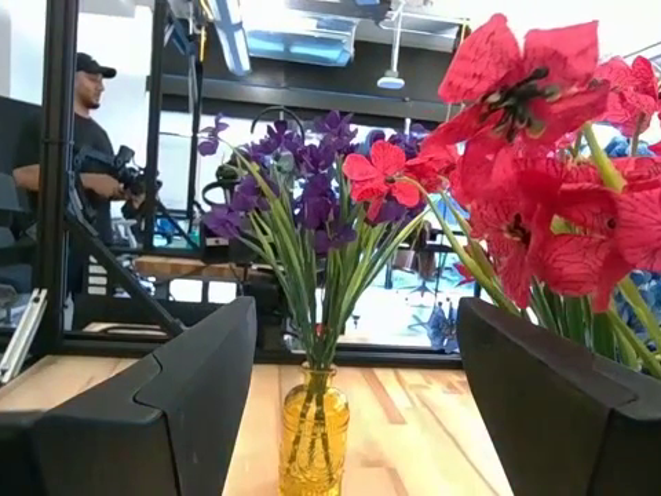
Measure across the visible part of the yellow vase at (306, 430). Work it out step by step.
True size ≈ 5.9 cm
Edge pixels: (283, 429), (346, 434)
Size in the image = √((346 − 283)² + (434 − 429)²) = 63 px
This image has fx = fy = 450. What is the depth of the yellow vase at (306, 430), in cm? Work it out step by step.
Depth = focal length × true size / size in the image = 450 × 5.9 / 63 = 42.1 cm
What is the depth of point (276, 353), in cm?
75.8
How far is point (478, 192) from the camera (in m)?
0.109
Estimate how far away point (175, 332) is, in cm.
74.5
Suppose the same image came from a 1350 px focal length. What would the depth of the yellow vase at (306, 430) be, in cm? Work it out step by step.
Depth = focal length × true size / size in the image = 1350 × 5.9 / 63 = 126.4 cm
